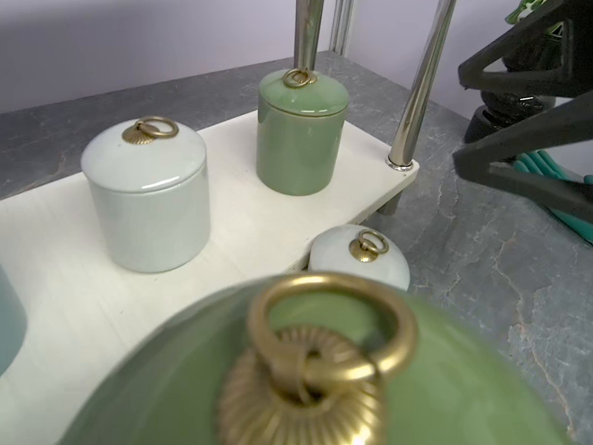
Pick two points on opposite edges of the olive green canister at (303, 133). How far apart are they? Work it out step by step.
Actual size ≈ 7.3 cm
Edges: (257, 130), (340, 136)
Size in pixels = √((340 − 257)² + (136 − 130)²) = 83 px
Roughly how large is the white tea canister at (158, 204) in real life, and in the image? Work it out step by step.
Actual size ≈ 9.8 cm
Edges: (131, 120), (178, 266)
Size in pixels = √((178 − 131)² + (266 − 120)²) = 153 px
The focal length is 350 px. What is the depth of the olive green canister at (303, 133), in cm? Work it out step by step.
Distance from the camera = focal length × actual size ÷ size in pixels = 350 × 7.3 ÷ 83 = 30.8 cm
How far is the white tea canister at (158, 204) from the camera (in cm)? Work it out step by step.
Distance from the camera = focal length × actual size ÷ size in pixels = 350 × 9.8 ÷ 153 = 22.4 cm
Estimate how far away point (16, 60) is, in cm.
49.9
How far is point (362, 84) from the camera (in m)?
0.72
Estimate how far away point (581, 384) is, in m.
0.29
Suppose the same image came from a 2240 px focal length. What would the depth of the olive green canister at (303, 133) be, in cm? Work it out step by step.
Distance from the camera = focal length × actual size ÷ size in pixels = 2240 × 7.3 ÷ 83 = 197.0 cm
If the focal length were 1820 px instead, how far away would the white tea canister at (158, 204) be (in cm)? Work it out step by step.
Distance from the camera = focal length × actual size ÷ size in pixels = 1820 × 9.8 ÷ 153 = 116.6 cm
